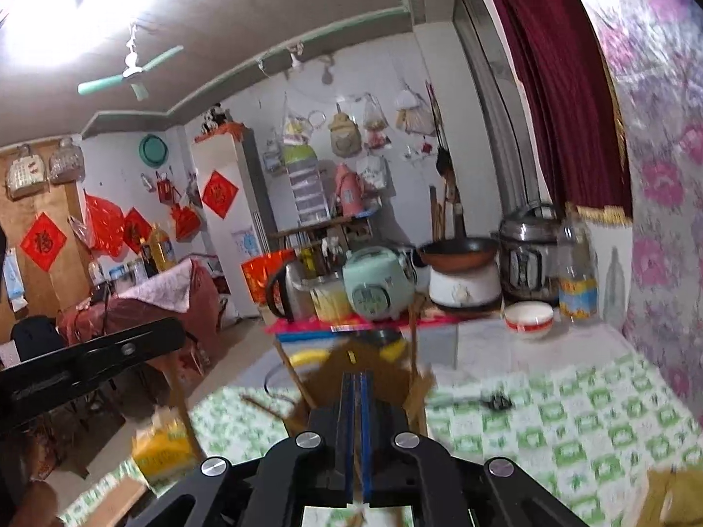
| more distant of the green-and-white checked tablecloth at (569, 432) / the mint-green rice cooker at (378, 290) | the mint-green rice cooker |
